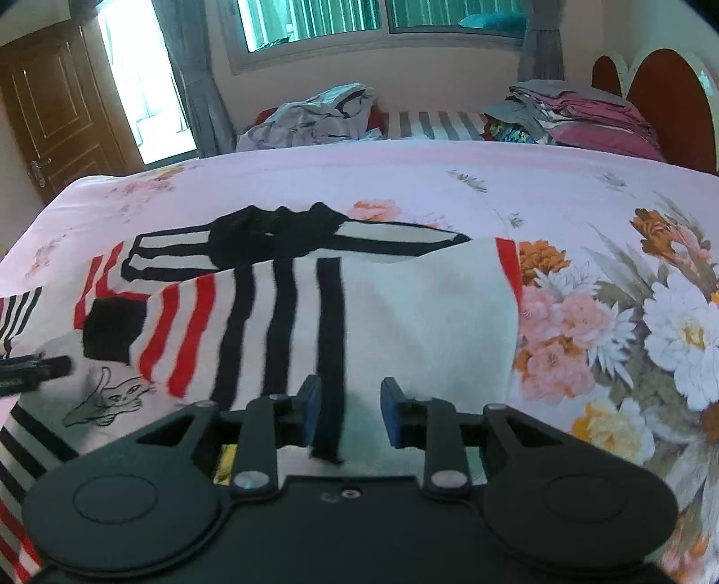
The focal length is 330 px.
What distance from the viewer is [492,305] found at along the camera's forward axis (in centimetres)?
21.7

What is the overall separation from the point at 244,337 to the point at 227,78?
1955 mm

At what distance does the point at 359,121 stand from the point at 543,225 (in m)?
1.188

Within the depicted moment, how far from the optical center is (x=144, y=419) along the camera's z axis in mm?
201

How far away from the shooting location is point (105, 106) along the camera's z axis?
1.616m

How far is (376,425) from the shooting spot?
0.180 meters

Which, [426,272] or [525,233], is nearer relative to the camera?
[426,272]

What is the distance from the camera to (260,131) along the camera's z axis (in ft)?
3.759

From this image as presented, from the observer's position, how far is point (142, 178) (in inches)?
21.41

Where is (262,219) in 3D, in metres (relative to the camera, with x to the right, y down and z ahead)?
(-0.100, -0.094, 0.347)

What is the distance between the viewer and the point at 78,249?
1.325 feet

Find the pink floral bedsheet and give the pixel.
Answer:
(607, 315)

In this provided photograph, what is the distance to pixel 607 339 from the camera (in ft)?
0.645

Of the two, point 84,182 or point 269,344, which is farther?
point 84,182

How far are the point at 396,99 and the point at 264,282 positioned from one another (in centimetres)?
166.9

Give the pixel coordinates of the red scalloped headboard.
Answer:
(665,95)

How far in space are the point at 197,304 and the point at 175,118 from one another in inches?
155.23

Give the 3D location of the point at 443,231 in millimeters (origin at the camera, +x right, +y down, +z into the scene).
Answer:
(82, -69, 293)
